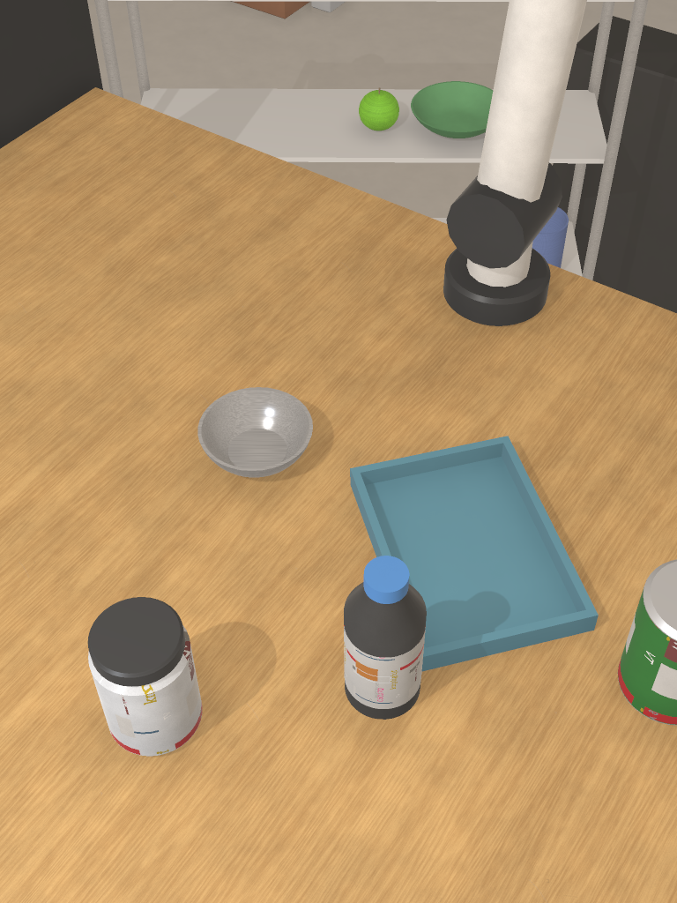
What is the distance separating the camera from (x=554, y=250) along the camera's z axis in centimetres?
202.3

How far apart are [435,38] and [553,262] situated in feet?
4.818

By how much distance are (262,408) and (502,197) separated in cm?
28.7

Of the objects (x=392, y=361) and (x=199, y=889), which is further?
(x=392, y=361)

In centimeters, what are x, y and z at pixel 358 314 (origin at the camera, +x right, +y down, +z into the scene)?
(2.0, -13.7, 114.2)

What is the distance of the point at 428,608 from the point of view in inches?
35.49

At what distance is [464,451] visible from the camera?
0.990 metres

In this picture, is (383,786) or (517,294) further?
(517,294)

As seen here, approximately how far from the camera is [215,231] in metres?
1.235

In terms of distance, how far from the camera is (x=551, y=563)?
929 mm

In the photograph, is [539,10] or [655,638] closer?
[655,638]

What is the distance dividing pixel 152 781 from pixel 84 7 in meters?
0.958

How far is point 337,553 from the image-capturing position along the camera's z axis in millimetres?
942

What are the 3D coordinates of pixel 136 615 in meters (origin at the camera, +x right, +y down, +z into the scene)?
(-0.136, 0.110, 0.772)

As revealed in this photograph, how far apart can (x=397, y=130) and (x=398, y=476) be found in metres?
1.091

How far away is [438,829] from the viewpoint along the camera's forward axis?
78.3 cm

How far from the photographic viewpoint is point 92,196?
1280 mm
